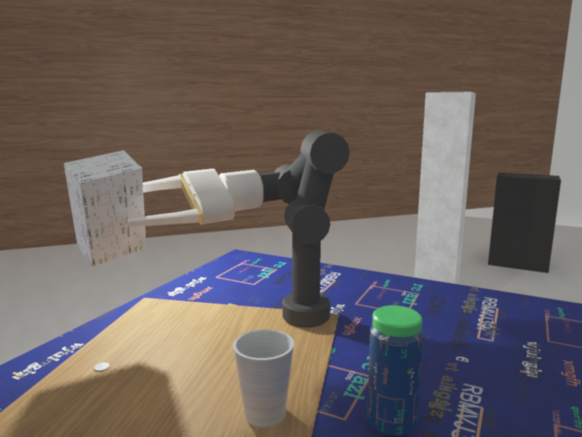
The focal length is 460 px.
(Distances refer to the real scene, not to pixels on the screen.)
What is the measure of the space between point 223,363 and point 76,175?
1.139 ft

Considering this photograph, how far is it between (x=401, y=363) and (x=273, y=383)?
0.488 ft

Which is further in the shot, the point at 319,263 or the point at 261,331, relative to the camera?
the point at 319,263

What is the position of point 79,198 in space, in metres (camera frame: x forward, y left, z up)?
(0.664, 0.305, 0.029)

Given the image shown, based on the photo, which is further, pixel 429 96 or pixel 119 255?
pixel 429 96

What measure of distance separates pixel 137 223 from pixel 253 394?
0.323 metres

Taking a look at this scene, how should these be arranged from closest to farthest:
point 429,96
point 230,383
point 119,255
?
point 230,383, point 119,255, point 429,96

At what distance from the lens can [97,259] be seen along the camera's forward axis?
72.8cm

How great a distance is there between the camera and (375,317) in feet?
1.734

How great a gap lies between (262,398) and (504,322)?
0.505 metres

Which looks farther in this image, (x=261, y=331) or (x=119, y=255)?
(x=119, y=255)

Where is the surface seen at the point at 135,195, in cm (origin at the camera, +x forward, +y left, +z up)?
(71.2, 24.0, 3.5)

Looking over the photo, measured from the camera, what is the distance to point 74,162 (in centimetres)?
67.9

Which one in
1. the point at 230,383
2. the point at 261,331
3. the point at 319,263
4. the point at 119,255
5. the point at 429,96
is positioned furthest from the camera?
the point at 429,96

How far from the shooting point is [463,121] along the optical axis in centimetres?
218.0

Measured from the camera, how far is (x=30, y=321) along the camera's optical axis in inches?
96.75

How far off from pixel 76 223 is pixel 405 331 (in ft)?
1.714

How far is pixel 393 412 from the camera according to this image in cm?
52.9

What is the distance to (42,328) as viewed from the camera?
2.376 meters

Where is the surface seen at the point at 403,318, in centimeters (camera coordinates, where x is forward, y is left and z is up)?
(52.3, -12.8, -11.3)

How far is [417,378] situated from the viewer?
0.528m

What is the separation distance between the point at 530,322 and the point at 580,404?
9.43 inches

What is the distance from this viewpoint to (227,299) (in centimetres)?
92.8
